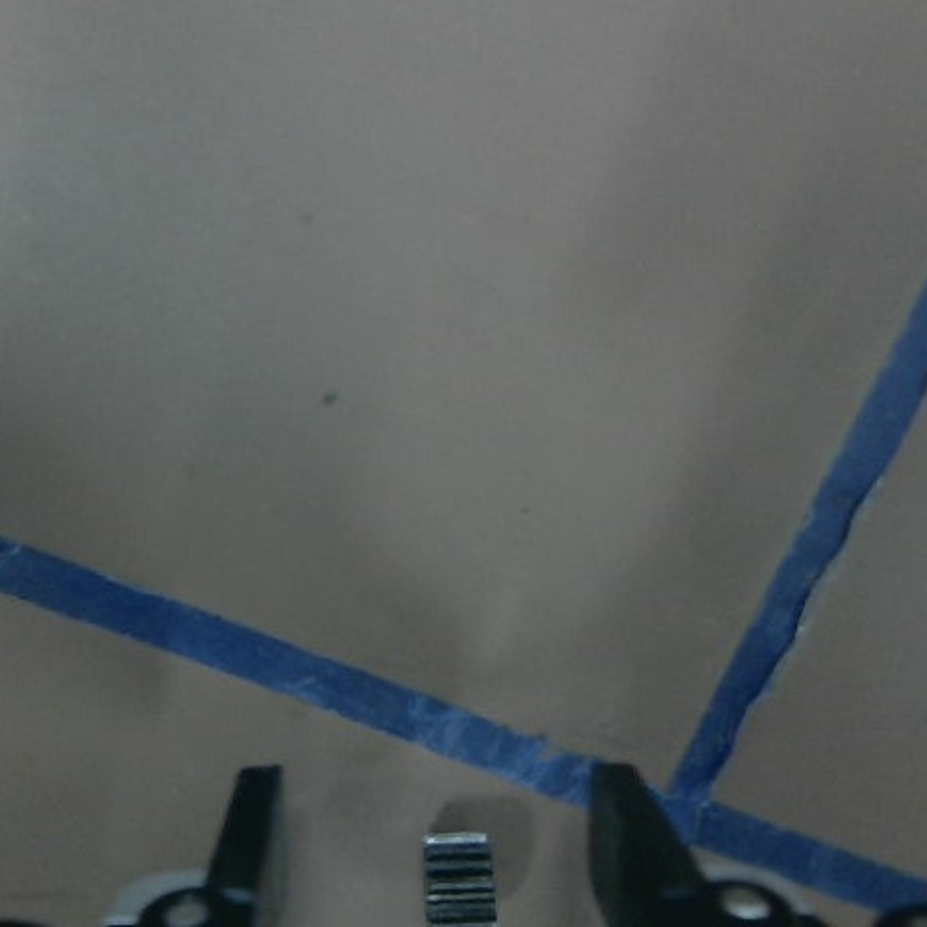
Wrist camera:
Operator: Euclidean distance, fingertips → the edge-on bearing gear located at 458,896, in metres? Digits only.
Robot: 0.031
